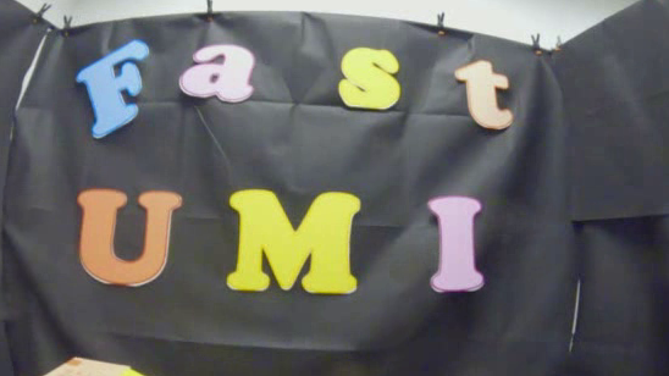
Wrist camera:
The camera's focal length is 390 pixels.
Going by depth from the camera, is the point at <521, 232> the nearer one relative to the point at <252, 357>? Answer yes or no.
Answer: No
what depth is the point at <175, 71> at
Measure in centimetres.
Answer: That's 109.6 cm.
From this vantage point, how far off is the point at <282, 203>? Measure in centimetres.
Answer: About 102.2 cm from the camera.
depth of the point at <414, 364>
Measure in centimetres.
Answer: The depth is 94.1 cm.
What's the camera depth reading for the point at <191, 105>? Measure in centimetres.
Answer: Maybe 107.0 cm.
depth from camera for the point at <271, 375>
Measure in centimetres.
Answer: Somewhere near 88.3 cm.
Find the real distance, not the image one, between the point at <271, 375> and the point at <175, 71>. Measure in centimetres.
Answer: About 104.3 cm apart.
